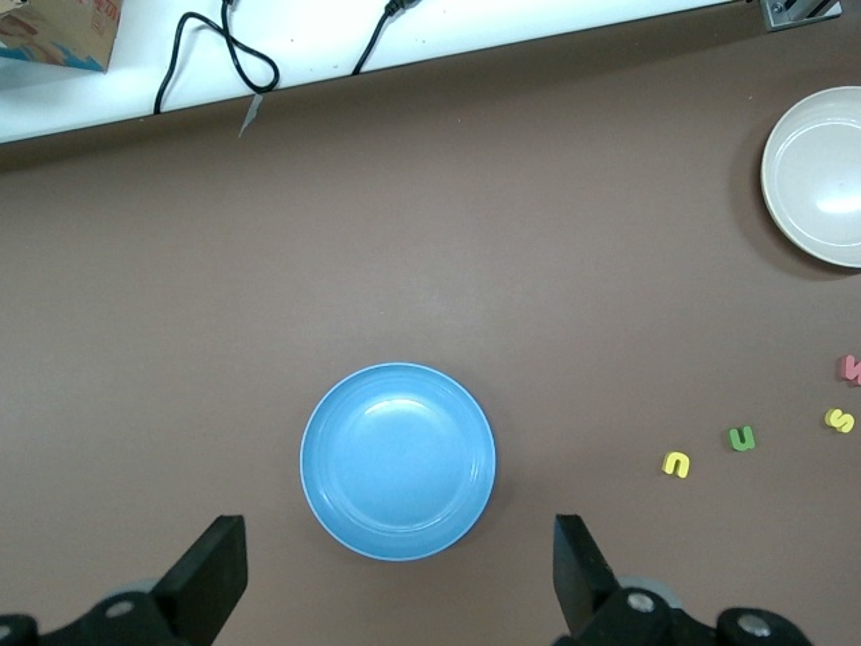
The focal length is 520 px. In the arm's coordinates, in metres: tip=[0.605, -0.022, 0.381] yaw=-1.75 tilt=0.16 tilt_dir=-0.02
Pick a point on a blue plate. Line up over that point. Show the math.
Blue plate: pixel (398, 454)
Spot straight below the gripper: (435, 412)
Error right in the image ≈ -0.039 m
Error up in the image ≈ -0.043 m
Image right, in the arm's axes = (cos(yaw), sin(yaw)) = (cos(-1.75), sin(-1.75)) = (-0.178, -0.984)
Image up, in the arm's axes = (-sin(yaw), cos(yaw)) = (0.984, -0.178)
Move = error right · image right + error up · image up = -0.039 · (-0.178, -0.984) + (-0.043) · (0.984, -0.178) = (-0.035, 0.046) m
Target = tip + move = (0.605, -0.022) + (-0.035, 0.046) = (0.570, 0.024) m
Distance to move = √((-0.035)² + 0.046²) = 0.058 m
Lined up to begin with (within 0.02 m)? 0.058 ≥ 0.02, so no
